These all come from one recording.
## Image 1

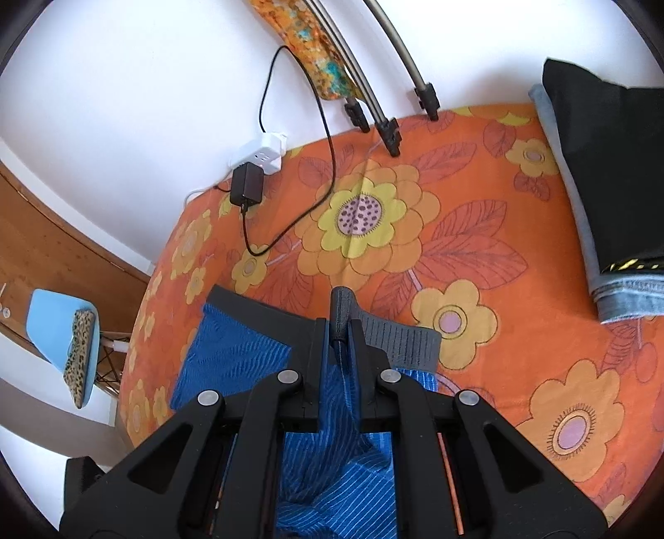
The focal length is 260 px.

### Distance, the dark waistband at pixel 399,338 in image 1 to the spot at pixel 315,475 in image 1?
~13.1 centimeters.

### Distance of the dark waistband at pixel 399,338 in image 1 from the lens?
~16.1 centimeters.

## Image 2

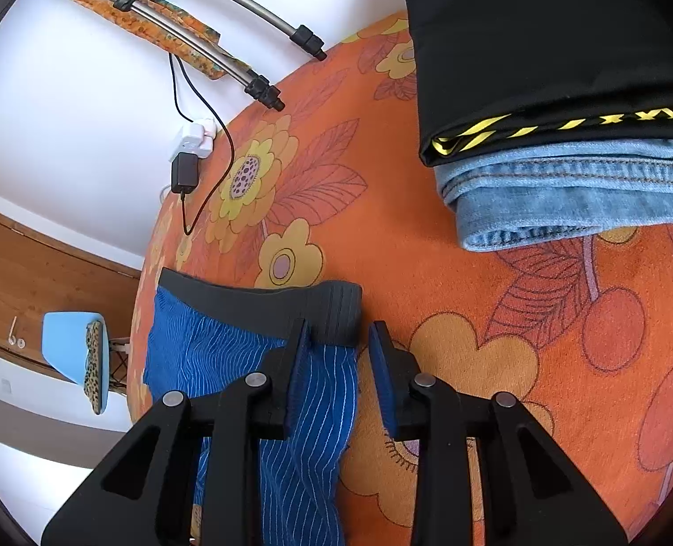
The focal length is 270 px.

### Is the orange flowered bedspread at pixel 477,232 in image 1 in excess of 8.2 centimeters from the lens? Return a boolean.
True

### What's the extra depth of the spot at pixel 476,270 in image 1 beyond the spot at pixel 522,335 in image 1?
~4.1 centimeters.

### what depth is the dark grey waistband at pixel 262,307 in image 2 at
~17.4 centimeters.

